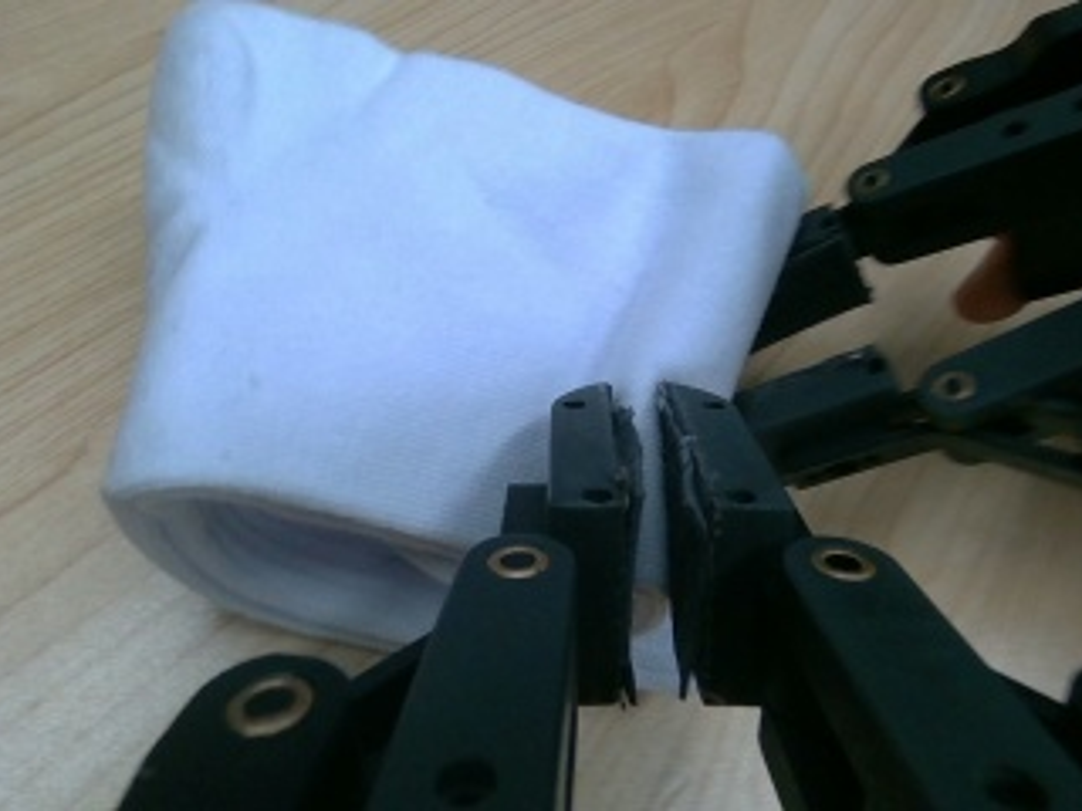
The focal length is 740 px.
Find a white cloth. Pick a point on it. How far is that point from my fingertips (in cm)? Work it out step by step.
Where the fingertips would meet: pixel (627, 454), depth ≈ 11.4 cm
White cloth: pixel (448, 244), depth ≈ 10.0 cm
Ahead = object depth − fingertip depth = 10.0 − 11.4 = -1.4 cm
Right of the fingertips ≈ -2.6 cm
Down from the fingertips ≈ -3.0 cm
Distance = √(ahead² + right² + down²) = √((-1.4)² + (-2.6)² + (-3.0)²) = 4.2 cm
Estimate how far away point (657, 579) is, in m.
0.091
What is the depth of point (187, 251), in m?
0.096
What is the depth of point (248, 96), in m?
0.107
